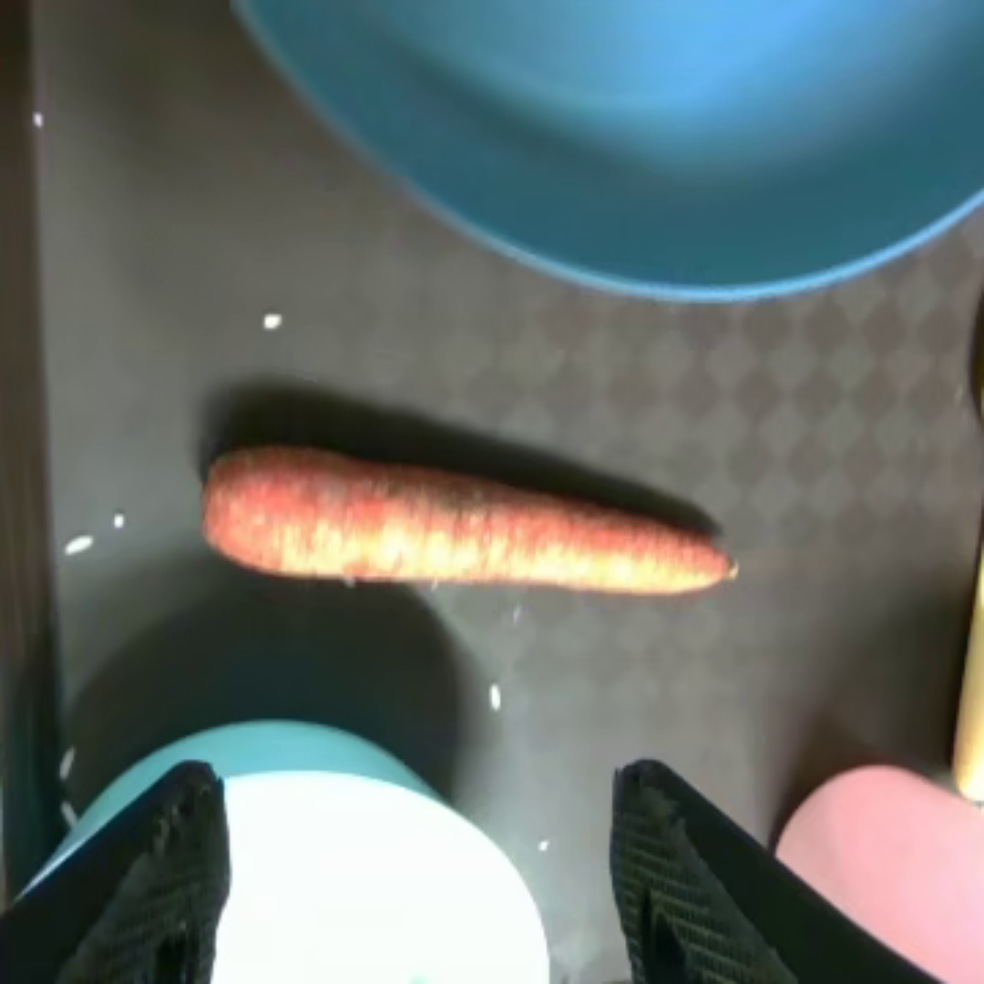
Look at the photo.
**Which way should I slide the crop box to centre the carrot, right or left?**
Left.

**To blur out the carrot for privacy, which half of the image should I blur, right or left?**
Left.

